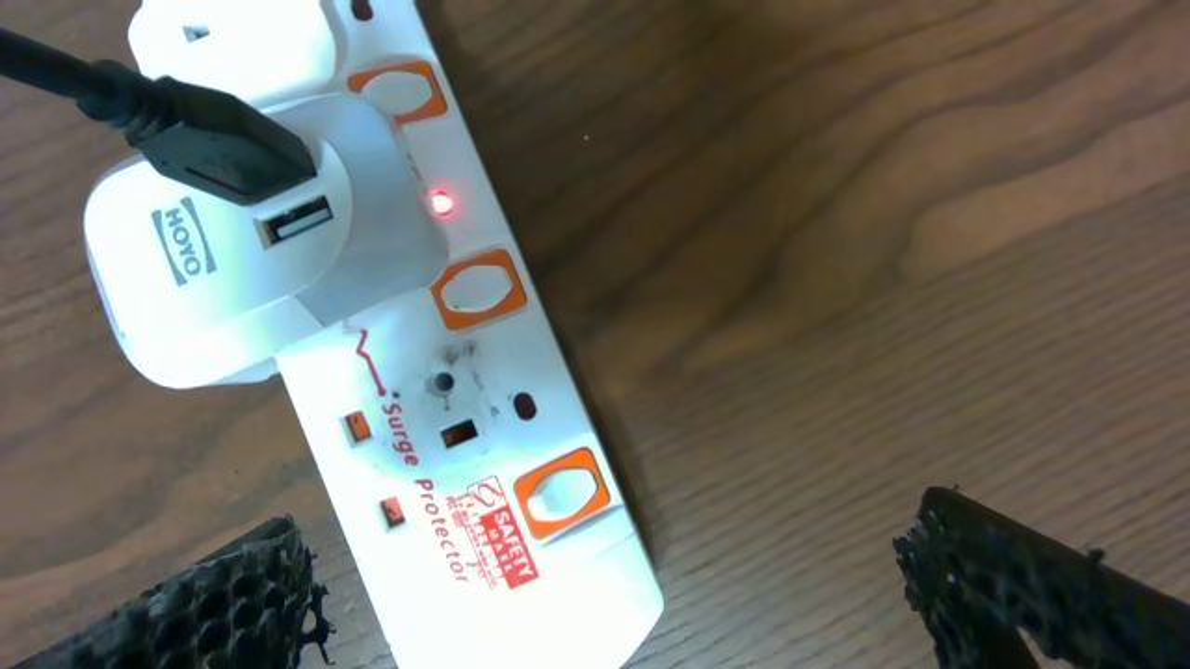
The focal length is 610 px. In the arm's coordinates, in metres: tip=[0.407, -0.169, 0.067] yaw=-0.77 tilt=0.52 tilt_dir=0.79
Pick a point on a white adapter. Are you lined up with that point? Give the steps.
White adapter: pixel (224, 242)
Going straight down, the gripper lands at: (589, 499)
Error right in the image ≈ -0.063 m
Error up in the image ≈ 0.050 m
Image right, in the arm's axes = (cos(yaw), sin(yaw)) = (cos(-0.77), sin(-0.77)) = (0.718, -0.696)
Image up, in the arm's axes = (-sin(yaw), cos(yaw)) = (0.696, 0.718)
Move = error right × image right + error up × image up = -0.063 × (0.718, -0.696) + 0.050 × (0.696, 0.718) = (-0.010, 0.080) m
Target = tip + move = (0.407, -0.169) + (-0.010, 0.080) = (0.397, -0.089) m
Length of the move = √((-0.010)² + 0.080²) = 0.081 m
Lined up (within 0.02 m)? 0.081 ≥ 0.02, so no
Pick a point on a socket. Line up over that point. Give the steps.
Socket: pixel (465, 428)
Going straight down, the gripper lands at: (589, 499)
Error right in the image ≈ -0.029 m
Error up in the image ≈ 0.017 m
Image right, in the arm's axes = (cos(yaw), sin(yaw)) = (cos(-0.77), sin(-0.77)) = (0.718, -0.696)
Image up, in the arm's axes = (-sin(yaw), cos(yaw)) = (0.696, 0.718)
Move = error right × image right + error up × image up = -0.029 × (0.718, -0.696) + 0.017 × (0.696, 0.718) = (-0.009, 0.032) m
Target = tip + move = (0.407, -0.169) + (-0.009, 0.032) = (0.398, -0.137) m
Length of the move = √((-0.009)² + 0.032²) = 0.033 m
Lined up before the move (within 0.02 m)? 0.033 ≥ 0.02, so no
